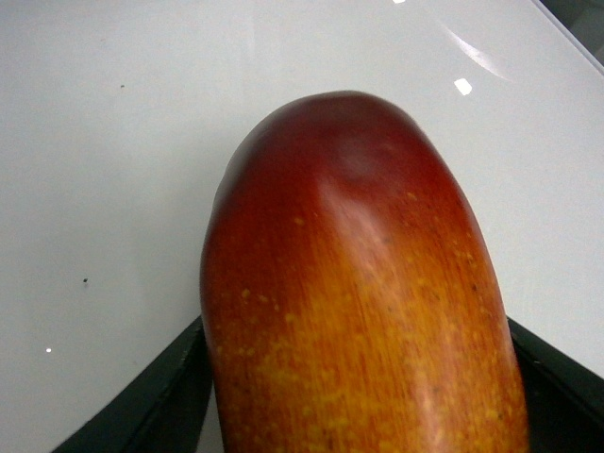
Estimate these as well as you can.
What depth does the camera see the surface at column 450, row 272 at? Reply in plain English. The distance from the camera to the surface at column 450, row 272 is 66 mm.
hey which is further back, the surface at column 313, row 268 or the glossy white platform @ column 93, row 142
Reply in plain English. Between the surface at column 313, row 268 and the glossy white platform @ column 93, row 142, the more distant from the lens is the glossy white platform @ column 93, row 142.
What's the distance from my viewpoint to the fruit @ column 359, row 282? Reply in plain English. The depth at the fruit @ column 359, row 282 is 62 mm.
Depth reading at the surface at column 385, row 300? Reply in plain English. The surface at column 385, row 300 appears at a camera distance of 62 mm.
